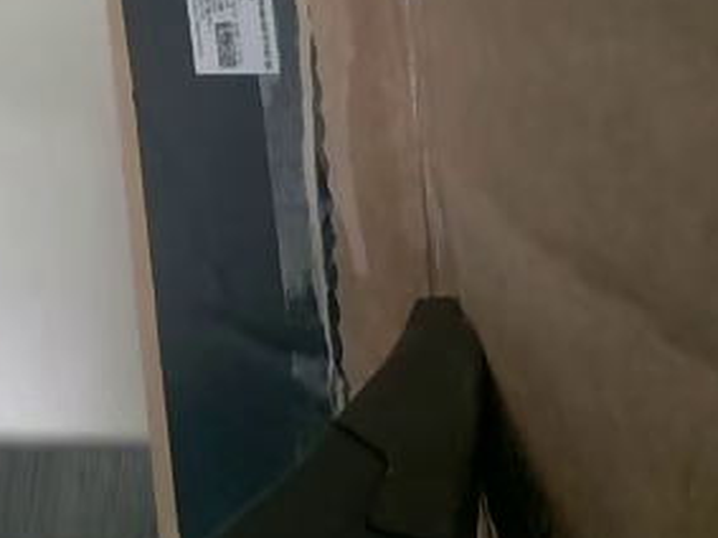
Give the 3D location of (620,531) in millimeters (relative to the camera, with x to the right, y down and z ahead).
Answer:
(16, 16, 64)

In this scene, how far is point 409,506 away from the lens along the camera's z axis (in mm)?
63

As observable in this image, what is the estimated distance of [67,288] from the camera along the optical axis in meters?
0.209

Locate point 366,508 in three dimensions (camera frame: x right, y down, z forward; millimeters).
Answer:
(0, 15, 62)

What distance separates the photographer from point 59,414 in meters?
0.214

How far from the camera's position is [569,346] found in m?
0.072

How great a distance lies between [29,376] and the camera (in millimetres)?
209

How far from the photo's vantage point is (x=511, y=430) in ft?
0.290

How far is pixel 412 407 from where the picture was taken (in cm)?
7.7

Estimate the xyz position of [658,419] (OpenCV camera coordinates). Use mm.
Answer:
(18, 9, 60)

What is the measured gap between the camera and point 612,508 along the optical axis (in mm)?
65

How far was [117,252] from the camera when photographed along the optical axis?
213mm
